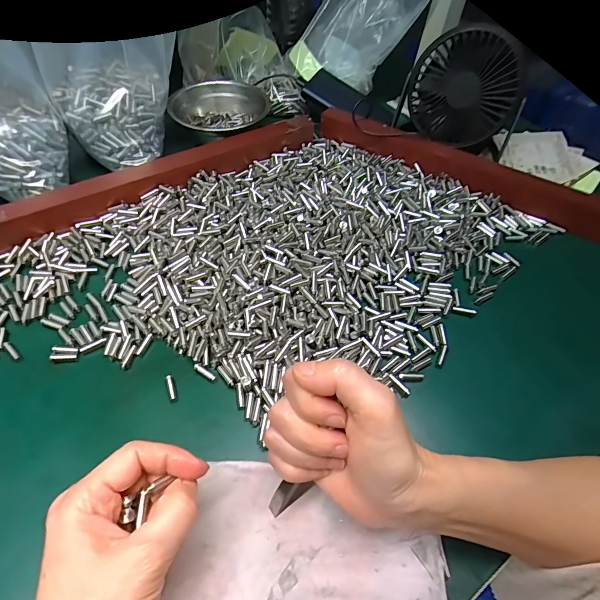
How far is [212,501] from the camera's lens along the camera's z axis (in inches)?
9.71

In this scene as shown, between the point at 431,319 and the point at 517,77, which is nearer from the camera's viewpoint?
the point at 431,319

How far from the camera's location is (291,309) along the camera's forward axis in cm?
33.4

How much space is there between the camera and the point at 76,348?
1.021 feet

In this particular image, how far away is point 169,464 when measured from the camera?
202 millimetres

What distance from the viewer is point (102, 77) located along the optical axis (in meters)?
0.423

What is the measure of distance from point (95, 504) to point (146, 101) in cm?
40.9

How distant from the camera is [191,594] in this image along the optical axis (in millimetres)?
217

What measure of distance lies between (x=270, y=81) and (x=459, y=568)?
1.906 ft

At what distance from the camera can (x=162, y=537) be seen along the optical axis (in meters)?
0.174

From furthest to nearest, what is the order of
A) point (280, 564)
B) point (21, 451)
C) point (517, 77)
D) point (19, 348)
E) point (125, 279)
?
point (517, 77) > point (125, 279) > point (19, 348) > point (21, 451) > point (280, 564)

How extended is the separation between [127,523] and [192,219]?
0.289 meters

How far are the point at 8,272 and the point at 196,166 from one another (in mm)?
213

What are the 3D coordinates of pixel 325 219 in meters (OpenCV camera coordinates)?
(0.027, -0.085, 0.400)

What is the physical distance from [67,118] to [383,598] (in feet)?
1.661

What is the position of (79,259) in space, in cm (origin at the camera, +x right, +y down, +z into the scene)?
(-21.5, -4.0, 37.1)

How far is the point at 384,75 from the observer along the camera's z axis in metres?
0.549

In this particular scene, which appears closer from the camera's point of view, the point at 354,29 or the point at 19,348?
the point at 19,348

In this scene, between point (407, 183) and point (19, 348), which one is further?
point (407, 183)

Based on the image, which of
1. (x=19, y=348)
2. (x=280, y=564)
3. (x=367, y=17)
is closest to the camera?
(x=280, y=564)

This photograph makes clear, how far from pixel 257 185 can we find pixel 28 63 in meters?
0.249

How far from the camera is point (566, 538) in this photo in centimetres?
20.4

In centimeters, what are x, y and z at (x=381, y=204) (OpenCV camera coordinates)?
(8.8, -10.3, 41.1)
